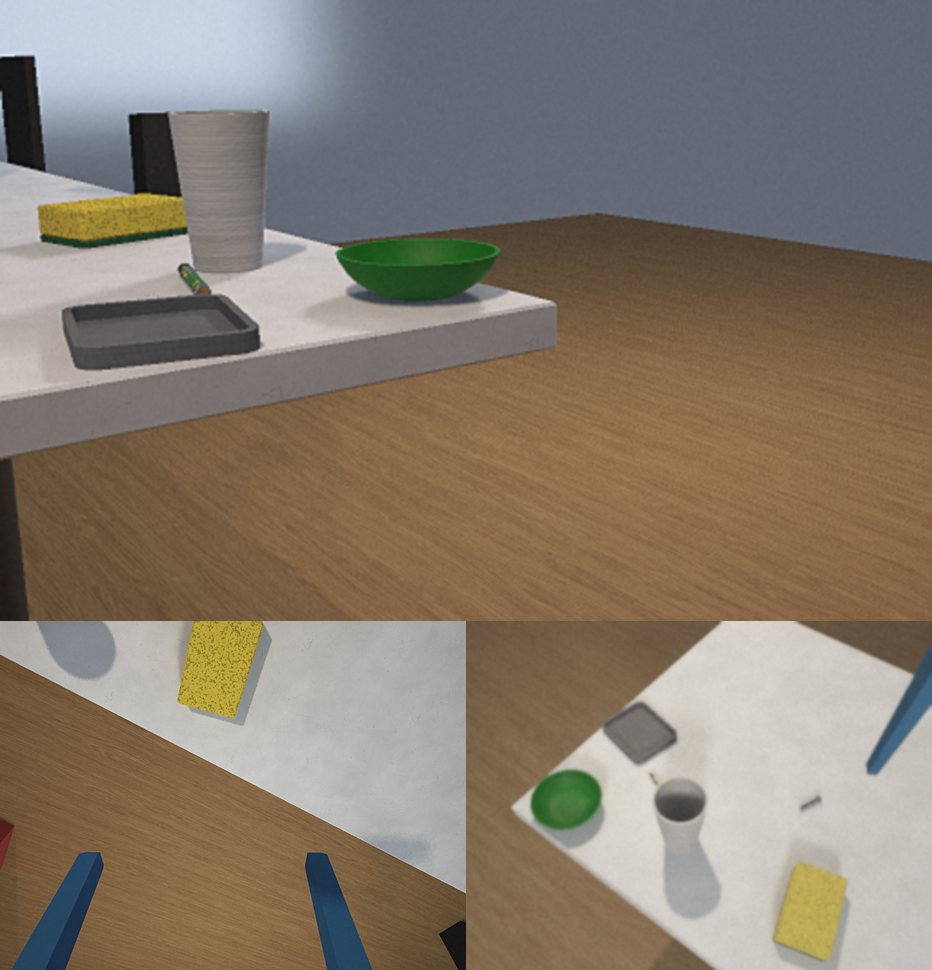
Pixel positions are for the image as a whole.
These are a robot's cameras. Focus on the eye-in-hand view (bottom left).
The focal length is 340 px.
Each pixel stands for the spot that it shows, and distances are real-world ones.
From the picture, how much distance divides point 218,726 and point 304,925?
1.79 metres

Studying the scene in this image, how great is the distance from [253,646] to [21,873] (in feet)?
6.05

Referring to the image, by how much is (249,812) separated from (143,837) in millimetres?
510

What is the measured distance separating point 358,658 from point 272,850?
51.56 inches

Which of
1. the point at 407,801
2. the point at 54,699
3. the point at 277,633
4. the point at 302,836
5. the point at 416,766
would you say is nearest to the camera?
the point at 277,633

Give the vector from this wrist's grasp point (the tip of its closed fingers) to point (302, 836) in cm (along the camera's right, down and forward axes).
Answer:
(33.0, 16.5, 145.2)

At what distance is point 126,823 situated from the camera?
1549 millimetres

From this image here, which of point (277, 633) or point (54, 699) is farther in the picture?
point (54, 699)

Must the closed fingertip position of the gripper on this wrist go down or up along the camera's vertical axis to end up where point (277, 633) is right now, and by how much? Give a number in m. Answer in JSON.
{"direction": "up", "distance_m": 0.207}

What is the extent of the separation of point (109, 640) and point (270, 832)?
1272mm

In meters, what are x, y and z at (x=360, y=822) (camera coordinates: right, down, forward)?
(0.202, 0.043, 0.542)

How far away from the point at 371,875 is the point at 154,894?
113.0 cm

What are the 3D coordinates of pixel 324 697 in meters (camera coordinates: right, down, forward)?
(0.114, -0.122, 0.427)

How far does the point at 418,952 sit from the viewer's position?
2128 mm

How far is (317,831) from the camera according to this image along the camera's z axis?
1570 millimetres

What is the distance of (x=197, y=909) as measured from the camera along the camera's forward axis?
1.90 meters

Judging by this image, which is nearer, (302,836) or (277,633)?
(277,633)

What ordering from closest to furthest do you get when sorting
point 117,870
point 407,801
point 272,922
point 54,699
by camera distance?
point 407,801
point 54,699
point 117,870
point 272,922

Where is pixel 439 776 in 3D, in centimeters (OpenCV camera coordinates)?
(29.6, -2.7, 49.3)

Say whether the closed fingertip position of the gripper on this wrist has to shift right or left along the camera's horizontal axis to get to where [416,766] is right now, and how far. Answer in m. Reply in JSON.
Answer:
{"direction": "right", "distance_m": 0.270}

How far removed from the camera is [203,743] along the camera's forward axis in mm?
464

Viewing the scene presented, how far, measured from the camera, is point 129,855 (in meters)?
1.66

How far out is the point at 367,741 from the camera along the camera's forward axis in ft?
1.51

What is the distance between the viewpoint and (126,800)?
4.838ft

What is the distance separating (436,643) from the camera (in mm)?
391

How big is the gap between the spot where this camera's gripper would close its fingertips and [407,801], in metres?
0.47
